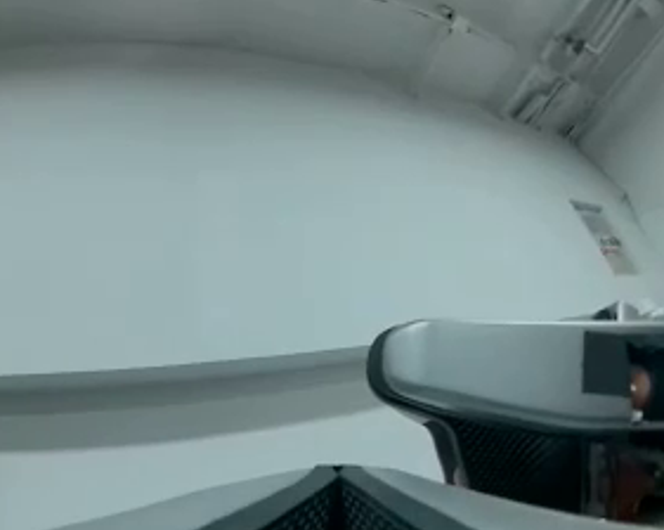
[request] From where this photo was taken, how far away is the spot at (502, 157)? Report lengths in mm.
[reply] ~1941 mm
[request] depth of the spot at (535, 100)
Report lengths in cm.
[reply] ~231 cm
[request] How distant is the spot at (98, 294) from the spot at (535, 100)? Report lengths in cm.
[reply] ~286 cm
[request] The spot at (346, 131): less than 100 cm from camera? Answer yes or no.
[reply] no
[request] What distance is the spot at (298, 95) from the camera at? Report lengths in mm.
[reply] ~1618 mm
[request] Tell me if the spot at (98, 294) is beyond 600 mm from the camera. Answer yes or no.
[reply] yes
